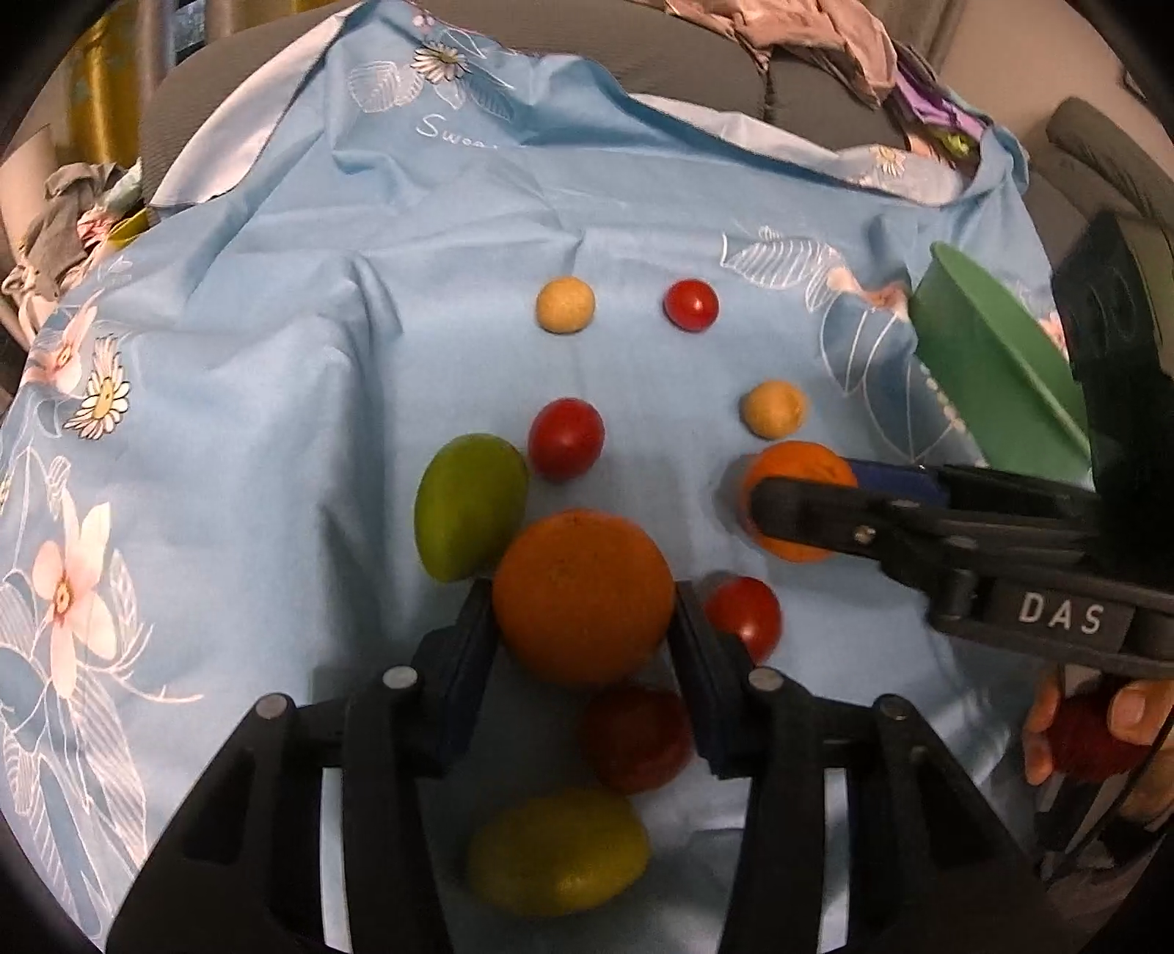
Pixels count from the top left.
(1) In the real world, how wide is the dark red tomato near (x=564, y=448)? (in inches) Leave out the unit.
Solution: 1.0
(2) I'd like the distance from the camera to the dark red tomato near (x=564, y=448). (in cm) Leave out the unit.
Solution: 14.6
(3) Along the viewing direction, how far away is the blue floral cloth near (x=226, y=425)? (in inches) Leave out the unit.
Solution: 5.3
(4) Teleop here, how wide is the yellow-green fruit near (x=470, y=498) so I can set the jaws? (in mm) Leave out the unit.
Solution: 32
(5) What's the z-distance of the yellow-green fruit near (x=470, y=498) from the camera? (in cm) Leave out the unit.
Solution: 12.0
